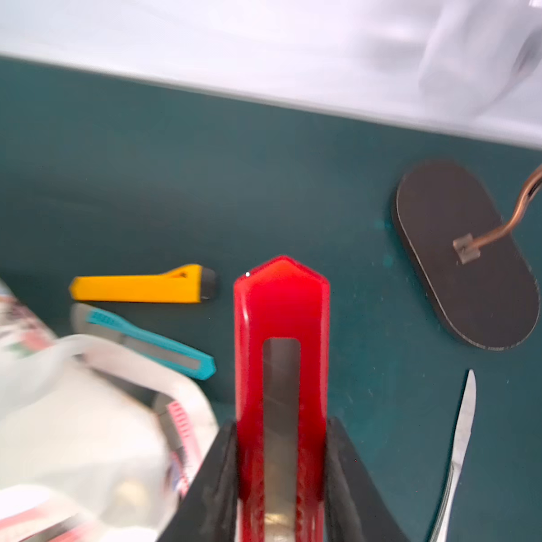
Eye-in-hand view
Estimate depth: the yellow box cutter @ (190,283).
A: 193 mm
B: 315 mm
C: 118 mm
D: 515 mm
B
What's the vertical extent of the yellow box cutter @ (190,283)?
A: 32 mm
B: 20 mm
A
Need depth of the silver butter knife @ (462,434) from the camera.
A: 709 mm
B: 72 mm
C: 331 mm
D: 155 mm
C
